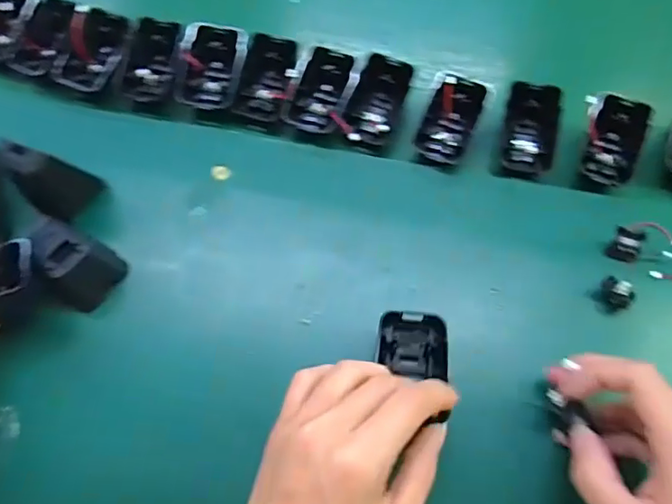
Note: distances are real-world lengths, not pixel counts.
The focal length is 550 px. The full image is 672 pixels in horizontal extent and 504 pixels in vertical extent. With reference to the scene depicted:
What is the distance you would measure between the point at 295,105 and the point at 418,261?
0.16m

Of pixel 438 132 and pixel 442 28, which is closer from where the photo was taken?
pixel 438 132

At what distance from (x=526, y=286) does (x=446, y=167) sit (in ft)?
0.37

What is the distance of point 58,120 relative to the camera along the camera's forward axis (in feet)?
1.52

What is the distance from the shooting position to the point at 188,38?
0.44 metres

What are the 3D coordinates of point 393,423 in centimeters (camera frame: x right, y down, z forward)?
(2.7, 7.8, 25.8)

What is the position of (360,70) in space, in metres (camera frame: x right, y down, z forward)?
(0.020, -0.146, 0.426)

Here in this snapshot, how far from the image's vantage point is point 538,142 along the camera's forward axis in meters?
0.43

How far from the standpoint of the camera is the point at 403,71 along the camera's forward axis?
1.391 ft

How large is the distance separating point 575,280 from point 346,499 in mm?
235

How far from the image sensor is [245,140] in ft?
1.45

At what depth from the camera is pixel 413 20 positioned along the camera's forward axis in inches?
26.36

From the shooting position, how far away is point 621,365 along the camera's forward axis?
0.965ft

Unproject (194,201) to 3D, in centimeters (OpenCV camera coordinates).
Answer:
(-10.5, -4.0, 41.6)

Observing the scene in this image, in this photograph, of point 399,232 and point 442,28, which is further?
point 442,28

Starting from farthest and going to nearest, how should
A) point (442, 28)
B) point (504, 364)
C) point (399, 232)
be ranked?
point (442, 28)
point (399, 232)
point (504, 364)

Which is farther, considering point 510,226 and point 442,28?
point 442,28

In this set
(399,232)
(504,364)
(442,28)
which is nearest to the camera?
(504,364)

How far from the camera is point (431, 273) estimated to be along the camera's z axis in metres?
0.39

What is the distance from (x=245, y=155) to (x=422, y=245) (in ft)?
0.51

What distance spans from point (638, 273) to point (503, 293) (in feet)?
0.33

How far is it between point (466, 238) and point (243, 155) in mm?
186

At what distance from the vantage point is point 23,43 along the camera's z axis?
459 mm
